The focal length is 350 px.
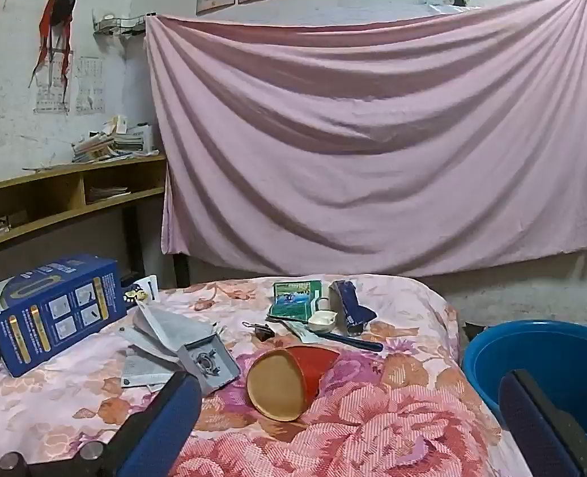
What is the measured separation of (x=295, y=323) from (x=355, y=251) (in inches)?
34.55

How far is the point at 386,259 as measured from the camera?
1214 millimetres

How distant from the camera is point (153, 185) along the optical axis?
1366 mm

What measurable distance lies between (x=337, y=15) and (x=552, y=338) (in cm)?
128.9

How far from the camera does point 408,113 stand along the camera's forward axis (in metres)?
1.116

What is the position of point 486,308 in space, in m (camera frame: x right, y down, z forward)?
(0.779, 0.272, 1.230)

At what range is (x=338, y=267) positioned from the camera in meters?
1.267

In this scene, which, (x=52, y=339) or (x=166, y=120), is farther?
(x=166, y=120)

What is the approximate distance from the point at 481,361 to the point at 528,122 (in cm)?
102.1

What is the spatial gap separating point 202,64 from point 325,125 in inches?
23.00

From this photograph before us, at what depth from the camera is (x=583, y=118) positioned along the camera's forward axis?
2.912ft

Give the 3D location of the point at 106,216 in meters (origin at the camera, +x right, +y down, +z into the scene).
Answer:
(-0.891, -0.124, 1.484)

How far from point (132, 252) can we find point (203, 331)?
60.36 inches

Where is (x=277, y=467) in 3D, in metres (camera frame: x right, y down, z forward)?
(-0.014, 0.133, 0.172)

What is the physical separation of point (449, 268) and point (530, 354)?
78.9 centimetres

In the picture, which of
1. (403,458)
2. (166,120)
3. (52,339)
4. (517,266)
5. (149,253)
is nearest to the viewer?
(403,458)

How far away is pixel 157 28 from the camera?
125.2 centimetres

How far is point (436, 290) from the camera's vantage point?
1.278m

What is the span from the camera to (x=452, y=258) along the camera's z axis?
3.803 ft

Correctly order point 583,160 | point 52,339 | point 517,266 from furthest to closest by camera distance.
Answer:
point 517,266
point 583,160
point 52,339

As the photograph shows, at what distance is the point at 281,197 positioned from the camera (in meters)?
1.271

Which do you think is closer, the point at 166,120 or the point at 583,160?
the point at 583,160
